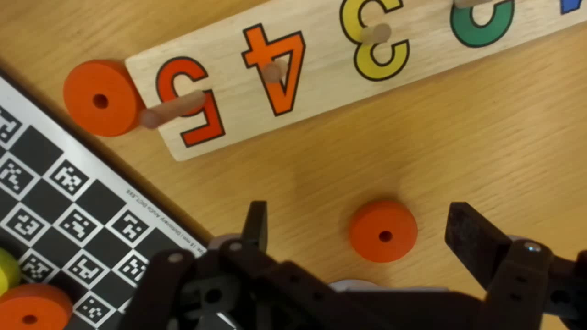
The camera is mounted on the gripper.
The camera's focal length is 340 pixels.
Jaw opening for the orange disc (mm)?
=> 38
Based on this photo, what's the distance between the tabletop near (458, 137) and the orange disc near (383, 225) (mm)?
=> 61
